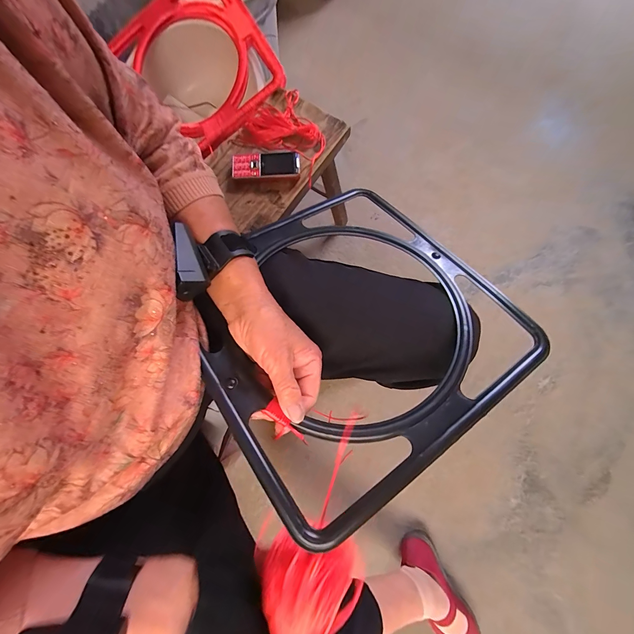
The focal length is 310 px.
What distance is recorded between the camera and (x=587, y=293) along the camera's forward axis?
2.874ft

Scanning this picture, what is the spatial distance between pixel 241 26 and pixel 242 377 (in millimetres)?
792

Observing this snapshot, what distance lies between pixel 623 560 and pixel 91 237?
45.22 inches

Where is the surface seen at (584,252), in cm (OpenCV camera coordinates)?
(79.4, -19.2, 92.2)

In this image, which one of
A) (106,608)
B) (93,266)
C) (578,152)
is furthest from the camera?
(578,152)

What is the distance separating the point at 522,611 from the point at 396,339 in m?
0.81

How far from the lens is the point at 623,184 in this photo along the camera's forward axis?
1213mm

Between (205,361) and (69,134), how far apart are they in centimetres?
19.9

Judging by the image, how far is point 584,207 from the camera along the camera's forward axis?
965 mm

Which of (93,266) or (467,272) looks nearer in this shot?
(93,266)

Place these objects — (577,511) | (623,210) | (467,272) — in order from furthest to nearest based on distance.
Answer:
(623,210) > (577,511) > (467,272)

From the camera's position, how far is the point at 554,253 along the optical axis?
915 mm

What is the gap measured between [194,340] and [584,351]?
97.9 centimetres

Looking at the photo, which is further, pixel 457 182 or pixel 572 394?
pixel 457 182

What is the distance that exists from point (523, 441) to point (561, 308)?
1.234ft

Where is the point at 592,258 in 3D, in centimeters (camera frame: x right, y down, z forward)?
(81.0, -17.1, 91.3)

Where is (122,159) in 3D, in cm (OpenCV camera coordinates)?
(-14.6, -11.8, 23.3)

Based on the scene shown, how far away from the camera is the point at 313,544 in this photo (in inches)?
9.77

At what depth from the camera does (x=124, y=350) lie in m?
0.23

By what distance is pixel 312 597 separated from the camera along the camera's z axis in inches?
9.78

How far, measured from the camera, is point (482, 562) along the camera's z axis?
71.5 centimetres

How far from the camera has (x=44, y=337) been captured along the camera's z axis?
184 millimetres

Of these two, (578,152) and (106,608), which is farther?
(578,152)
